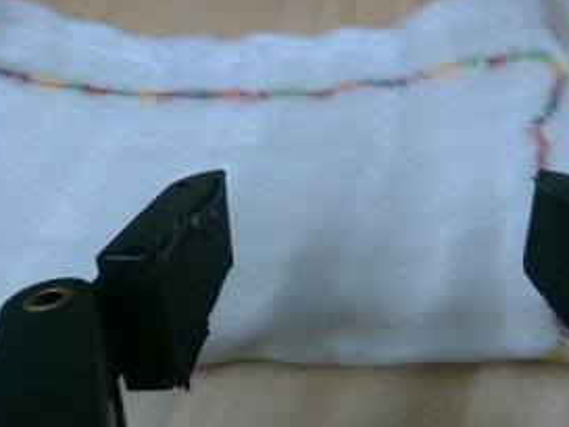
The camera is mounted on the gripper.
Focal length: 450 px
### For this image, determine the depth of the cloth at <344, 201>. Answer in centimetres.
15.2

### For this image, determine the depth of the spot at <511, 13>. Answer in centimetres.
16.4

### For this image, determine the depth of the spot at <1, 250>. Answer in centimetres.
16.6

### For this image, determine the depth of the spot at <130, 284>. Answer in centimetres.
7.2

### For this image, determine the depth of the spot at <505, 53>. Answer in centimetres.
16.2

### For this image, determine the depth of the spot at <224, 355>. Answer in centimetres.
13.6

